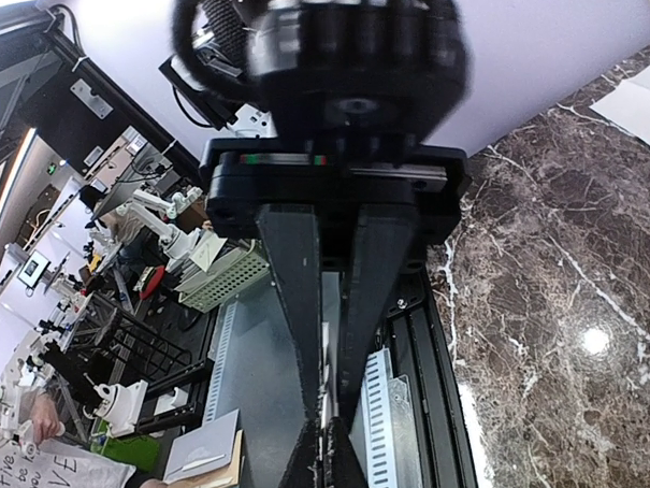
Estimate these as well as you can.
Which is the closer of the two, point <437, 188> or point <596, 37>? point <437, 188>
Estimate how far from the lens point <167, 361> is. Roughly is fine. 2.57 metres
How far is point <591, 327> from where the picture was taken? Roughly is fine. 0.31 metres
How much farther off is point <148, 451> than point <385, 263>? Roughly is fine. 1.80 metres
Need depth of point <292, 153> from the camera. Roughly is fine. 0.13 metres
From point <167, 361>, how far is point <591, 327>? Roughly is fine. 2.83 metres
